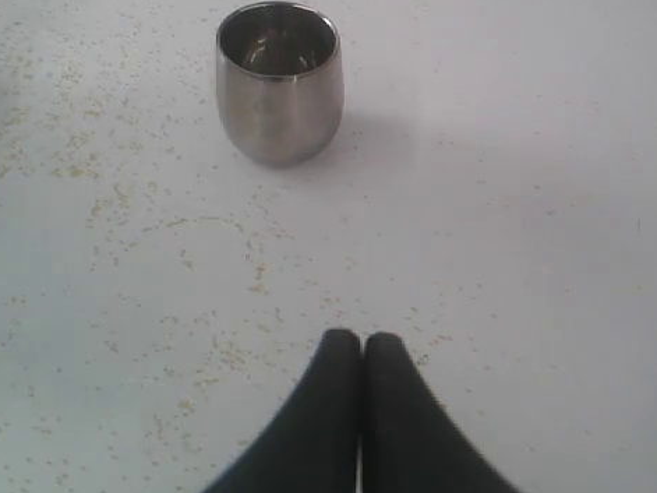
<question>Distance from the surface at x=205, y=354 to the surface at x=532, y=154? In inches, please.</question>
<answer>9.1 in</answer>
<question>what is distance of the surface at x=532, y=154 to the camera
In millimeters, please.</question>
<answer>424 mm</answer>
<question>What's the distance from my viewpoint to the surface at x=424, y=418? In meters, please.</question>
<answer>0.089 m</answer>
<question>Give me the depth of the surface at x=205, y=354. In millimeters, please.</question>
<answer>342 mm</answer>
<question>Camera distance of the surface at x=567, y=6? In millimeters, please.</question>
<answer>516 mm</answer>
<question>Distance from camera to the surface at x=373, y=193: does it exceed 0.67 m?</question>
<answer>No</answer>
